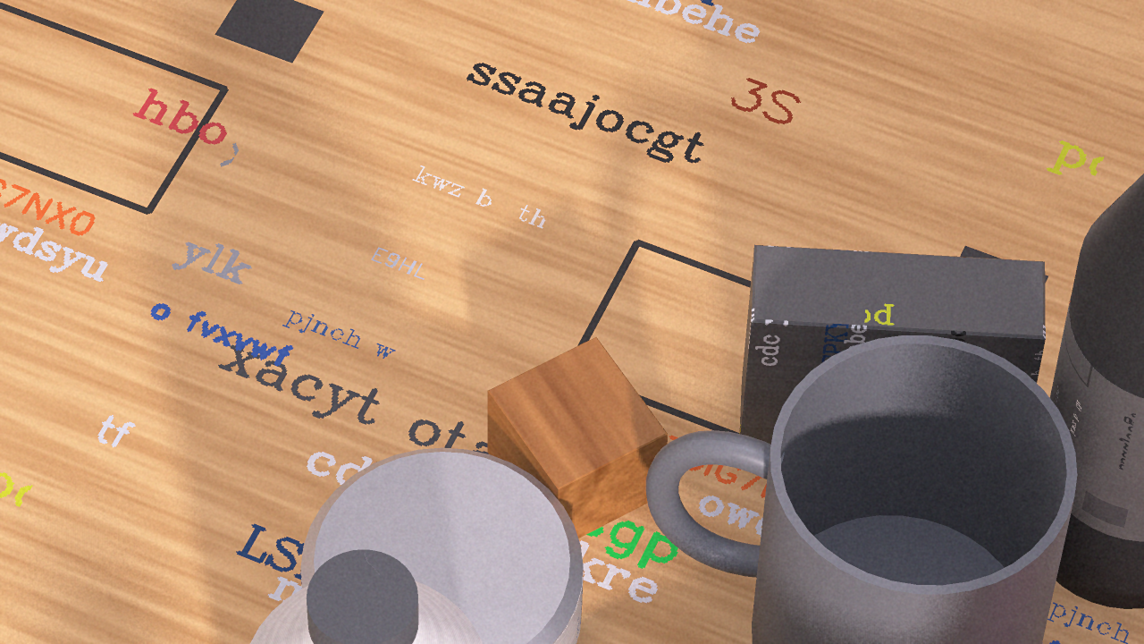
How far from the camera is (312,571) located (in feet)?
4.12

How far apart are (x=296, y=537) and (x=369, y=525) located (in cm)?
4.6

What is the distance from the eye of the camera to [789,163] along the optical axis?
54.63 inches

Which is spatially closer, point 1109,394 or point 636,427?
point 1109,394

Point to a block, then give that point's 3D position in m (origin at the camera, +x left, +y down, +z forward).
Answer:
[577,434], at (-0.002, 0.034, 1.283)

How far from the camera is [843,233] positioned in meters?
1.37

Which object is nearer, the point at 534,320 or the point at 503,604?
the point at 503,604

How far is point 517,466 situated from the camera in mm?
1281

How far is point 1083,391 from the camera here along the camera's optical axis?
1.22 metres

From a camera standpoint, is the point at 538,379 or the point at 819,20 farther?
the point at 819,20

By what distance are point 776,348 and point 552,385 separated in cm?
7.2

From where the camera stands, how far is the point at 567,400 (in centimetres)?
129.0

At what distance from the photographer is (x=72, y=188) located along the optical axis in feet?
4.51

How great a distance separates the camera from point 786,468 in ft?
4.07

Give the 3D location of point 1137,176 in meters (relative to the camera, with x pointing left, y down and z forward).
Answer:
(-0.187, -0.048, 1.387)

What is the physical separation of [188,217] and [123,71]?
0.07 m

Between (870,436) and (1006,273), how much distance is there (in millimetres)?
65

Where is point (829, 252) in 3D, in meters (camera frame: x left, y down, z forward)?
(-0.078, -0.021, 1.275)
